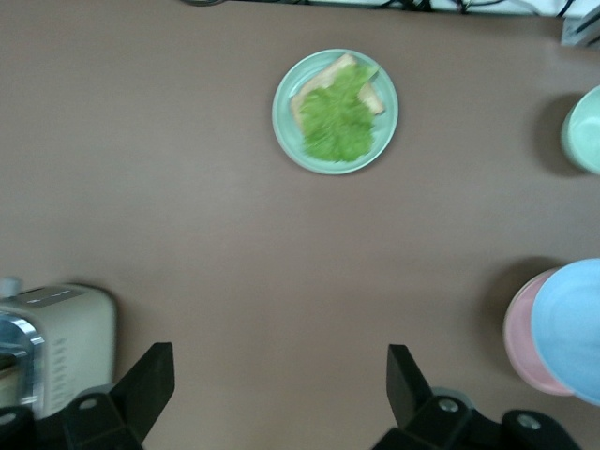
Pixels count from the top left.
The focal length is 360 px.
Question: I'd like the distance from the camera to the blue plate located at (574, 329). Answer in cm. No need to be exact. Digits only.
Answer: 50

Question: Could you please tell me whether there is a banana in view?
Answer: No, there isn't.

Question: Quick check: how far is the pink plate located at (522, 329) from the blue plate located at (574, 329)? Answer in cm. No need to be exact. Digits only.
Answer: 6

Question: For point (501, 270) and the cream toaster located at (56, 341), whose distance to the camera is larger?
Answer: point (501, 270)

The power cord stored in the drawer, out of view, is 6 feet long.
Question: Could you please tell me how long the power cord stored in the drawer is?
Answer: 6 feet

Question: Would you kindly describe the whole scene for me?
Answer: A plain brownish surface holds a pale green plate with bread and a leafy green on it, near the top. A cream toaster sits at the left, while a light green bowl and overlapping pink and blue plates are at the right. Black gripper parts show along the bottom edge, and some cables are visible at the top.

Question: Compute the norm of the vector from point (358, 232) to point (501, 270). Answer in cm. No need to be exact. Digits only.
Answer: 24

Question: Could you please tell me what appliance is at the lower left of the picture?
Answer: A toaster

